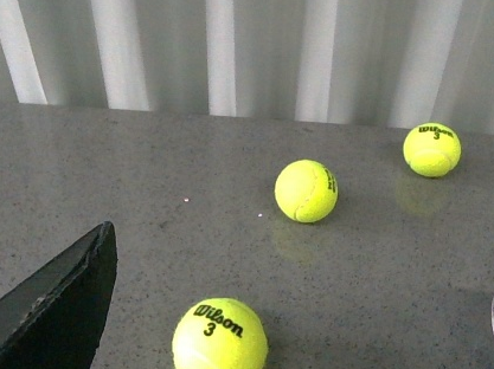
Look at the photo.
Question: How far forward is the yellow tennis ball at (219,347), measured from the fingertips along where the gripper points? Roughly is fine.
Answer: 0.13 m

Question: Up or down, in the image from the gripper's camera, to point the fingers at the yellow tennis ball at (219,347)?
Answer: down

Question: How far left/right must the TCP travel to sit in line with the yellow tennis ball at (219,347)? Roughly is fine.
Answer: left 0.04 m

